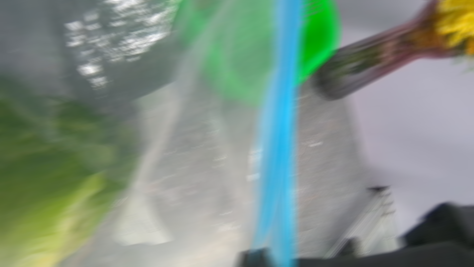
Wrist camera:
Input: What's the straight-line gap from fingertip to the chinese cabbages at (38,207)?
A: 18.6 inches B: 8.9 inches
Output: B
